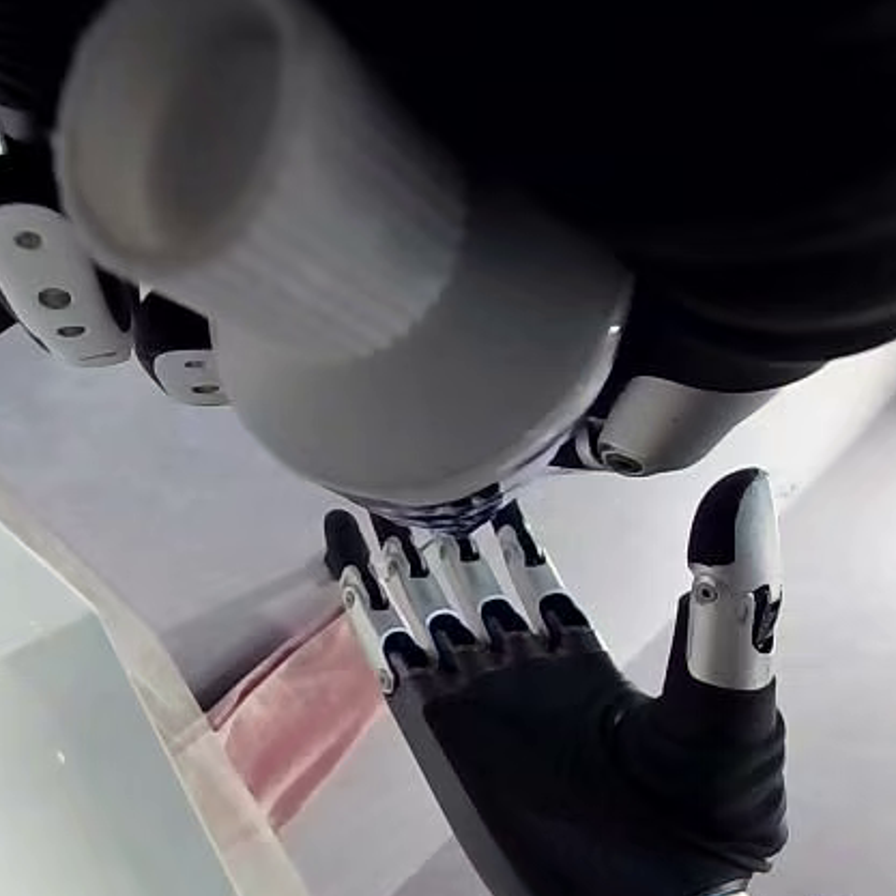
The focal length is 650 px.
[request] wondering how long the white ribbed cap is
(Unit: mm)
[reply] 43 mm
[request] How wide is the white ribbed cap, so I know how far to open the claw (mm)?
[reply] 30 mm
[request] Give the 3D distance separating the pink towel at <299, 712> and the white ribbed cap at <241, 175>. (Unit: mm)
[reply] 758 mm
[request] Which is nearer to the camera, would you say: the white ribbed cap or the pink towel?
[reply] the white ribbed cap
